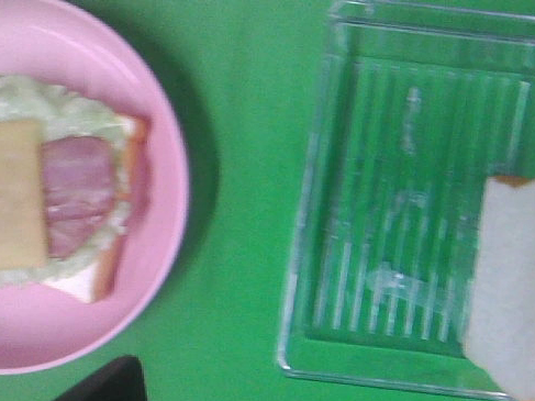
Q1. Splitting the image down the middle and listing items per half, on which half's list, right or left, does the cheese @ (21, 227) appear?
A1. Left

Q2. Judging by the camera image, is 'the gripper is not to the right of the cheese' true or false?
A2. False

